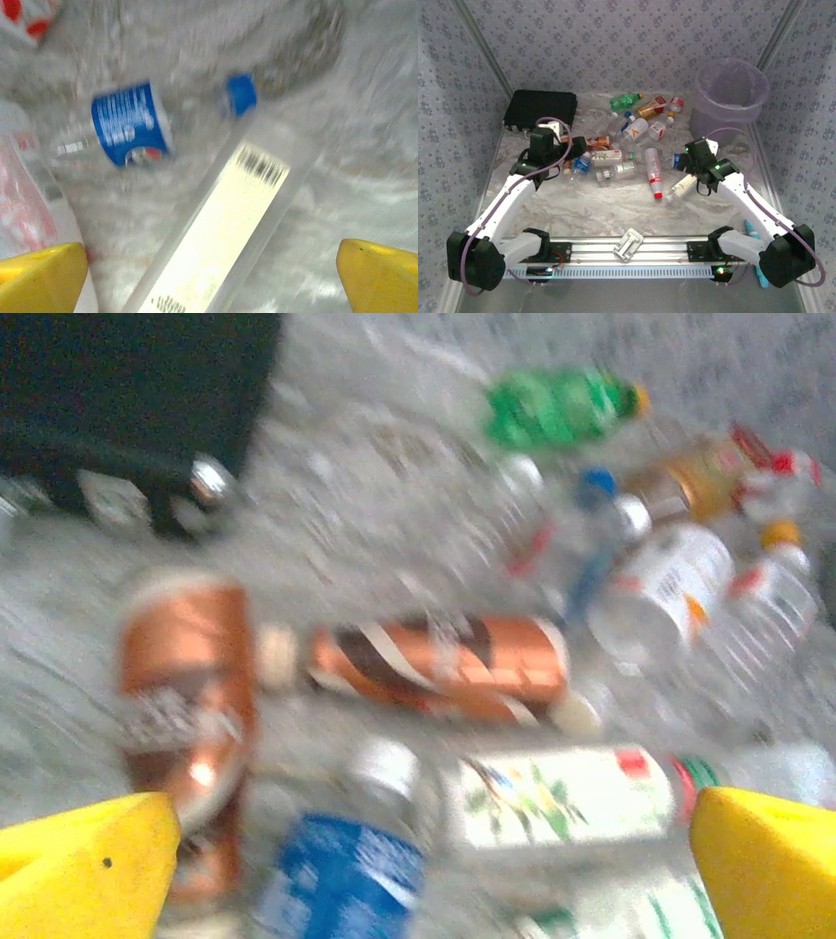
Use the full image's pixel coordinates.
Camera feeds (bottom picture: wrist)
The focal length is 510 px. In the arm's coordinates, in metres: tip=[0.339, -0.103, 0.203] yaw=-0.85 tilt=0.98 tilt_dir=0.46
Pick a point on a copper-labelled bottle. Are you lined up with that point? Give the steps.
Copper-labelled bottle: pixel (438, 666)
Where the gripper would land, going straight down: (312, 860)
Error right in the picture ≈ 0.054 m
Error up in the picture ≈ 0.092 m
Picture right, in the arm's axes = (cos(yaw), sin(yaw)) = (cos(-0.85), sin(-0.85)) = (0.660, -0.751)
Picture up, in the arm's axes = (-sin(yaw), cos(yaw)) = (0.751, 0.660)
Move = error right * picture right + error up * picture up = 0.054 * (0.660, -0.751) + 0.092 * (0.751, 0.660) = (0.105, 0.020) m
Target = tip + move = (0.339, -0.103) + (0.105, 0.020) = (0.444, -0.083) m
Distance to move = sqrt(0.105^2 + 0.020^2) = 0.107 m
Lined up (within 0.02 m)? 0.107 >= 0.02, so no
